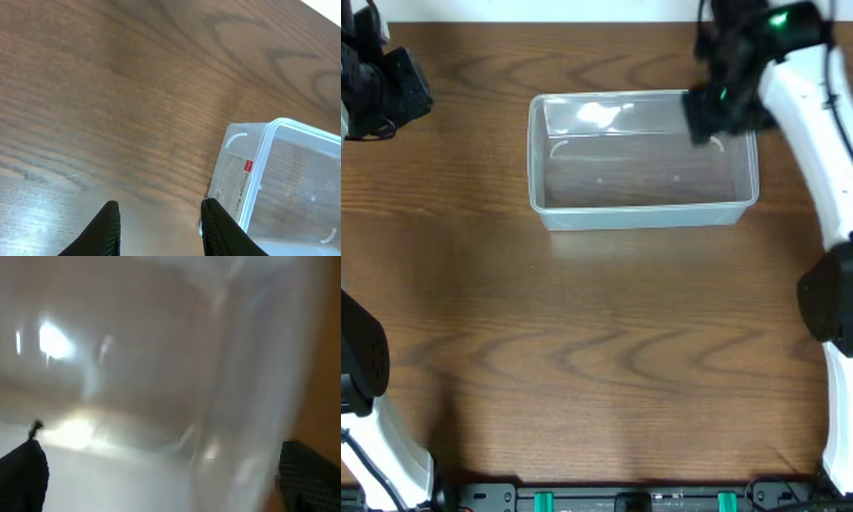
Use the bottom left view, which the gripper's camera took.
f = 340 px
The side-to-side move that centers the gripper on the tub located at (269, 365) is 3 inches to the right.
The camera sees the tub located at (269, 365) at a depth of 10 inches.
